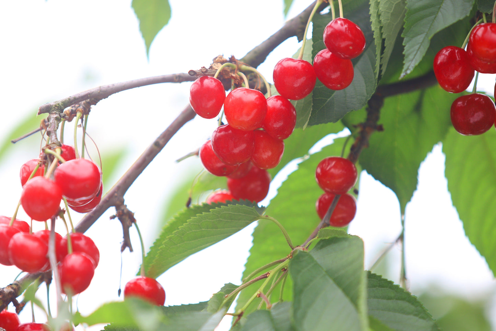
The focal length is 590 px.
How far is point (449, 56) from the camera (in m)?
0.29
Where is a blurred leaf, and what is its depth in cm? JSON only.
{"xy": [197, 232], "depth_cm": 31.1}
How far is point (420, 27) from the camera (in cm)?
26.7
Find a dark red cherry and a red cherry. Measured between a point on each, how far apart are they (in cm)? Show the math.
Dark red cherry: at (344, 38), depth: about 28.1 cm
Red cherry: at (78, 179), depth: about 25.3 cm
Gap in the image plane: about 13.7 cm
Depth gap = 28.1 - 25.3 = 2.8 cm
Straight-line distance = sqrt(gap in the image plane^2 + depth gap^2) = sqrt(13.7^2 + 2.8^2) = 14.0 cm
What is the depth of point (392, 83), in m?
0.37
